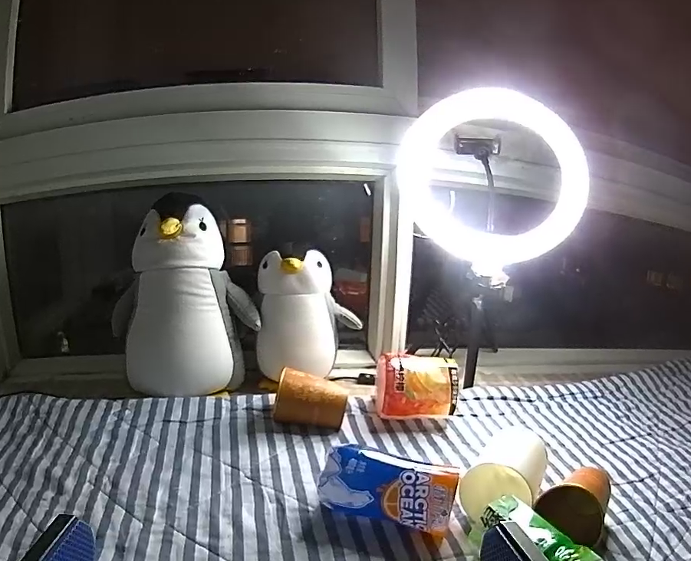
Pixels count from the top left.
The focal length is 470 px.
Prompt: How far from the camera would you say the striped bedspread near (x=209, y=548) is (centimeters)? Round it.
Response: It's about 35 cm away.

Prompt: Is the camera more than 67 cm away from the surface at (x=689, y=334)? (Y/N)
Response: Y

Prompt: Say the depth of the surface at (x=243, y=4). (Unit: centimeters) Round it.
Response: Roughly 65 cm.

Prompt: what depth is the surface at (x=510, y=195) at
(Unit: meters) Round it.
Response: Around 0.78 m.

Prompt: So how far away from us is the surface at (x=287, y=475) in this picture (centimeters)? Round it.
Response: The camera is 47 cm from the surface at (x=287, y=475).

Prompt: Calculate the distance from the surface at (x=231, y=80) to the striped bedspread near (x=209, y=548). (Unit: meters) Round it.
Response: Estimated: 0.64 m.

